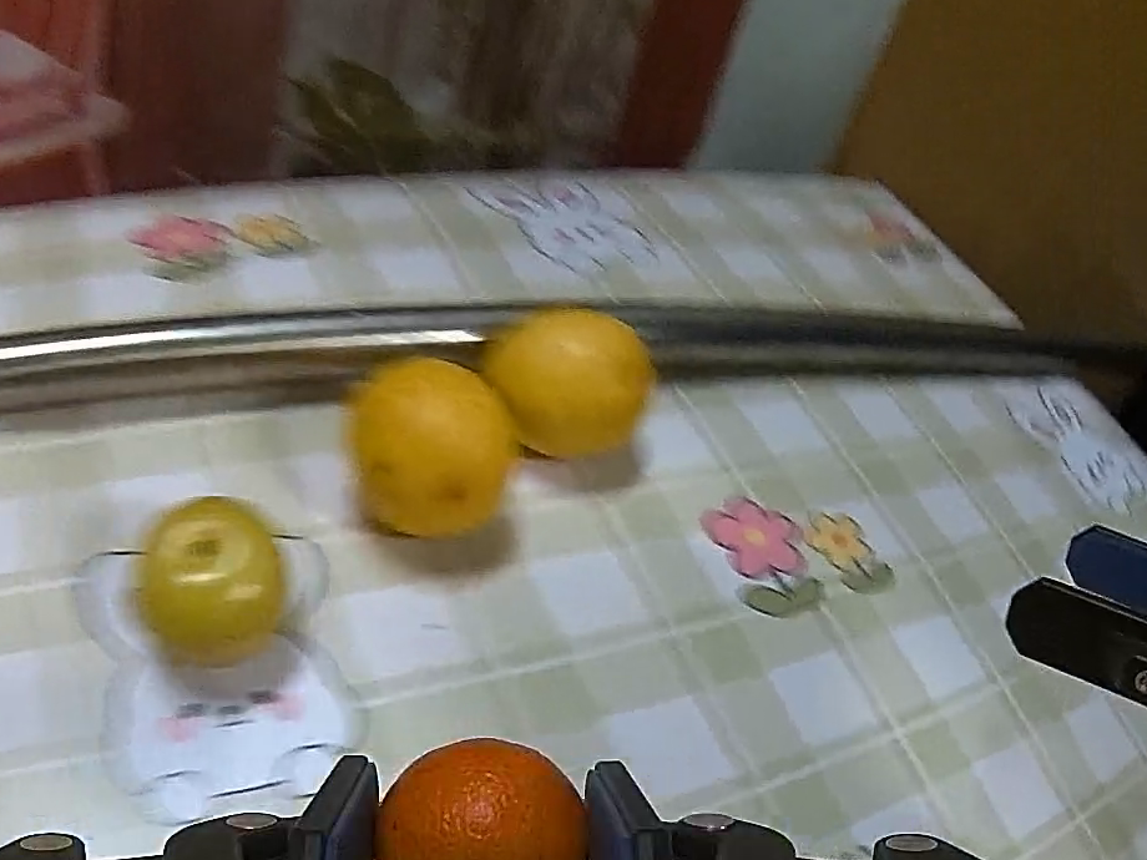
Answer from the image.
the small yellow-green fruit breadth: 44 millimetres
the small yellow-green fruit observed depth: 237 millimetres
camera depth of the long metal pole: 305 millimetres
